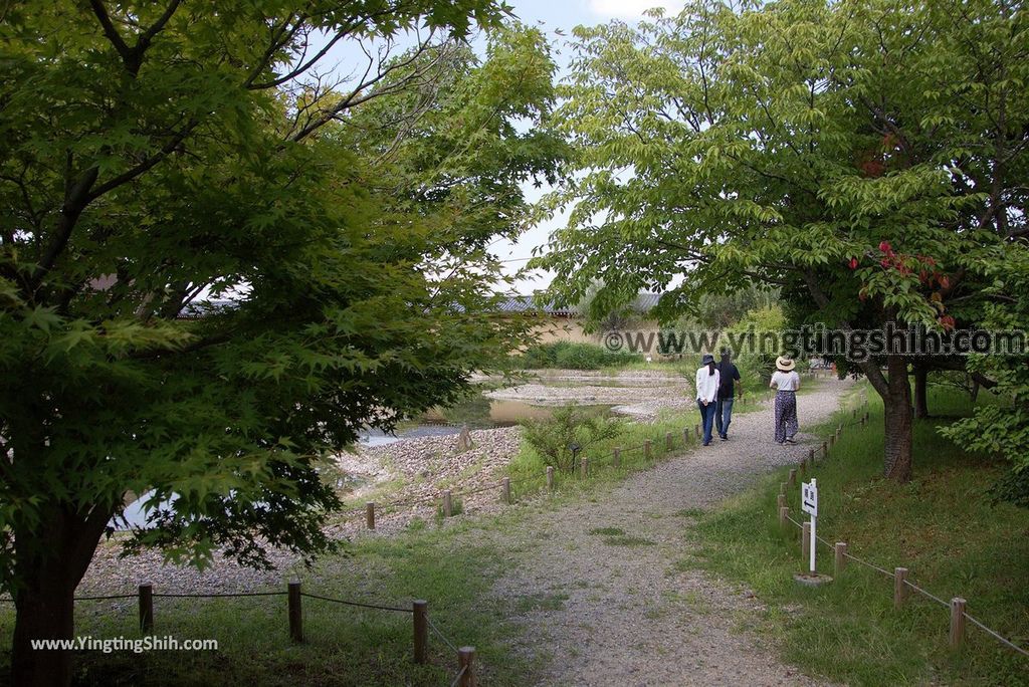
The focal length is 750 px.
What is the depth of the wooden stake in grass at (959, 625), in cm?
547.7
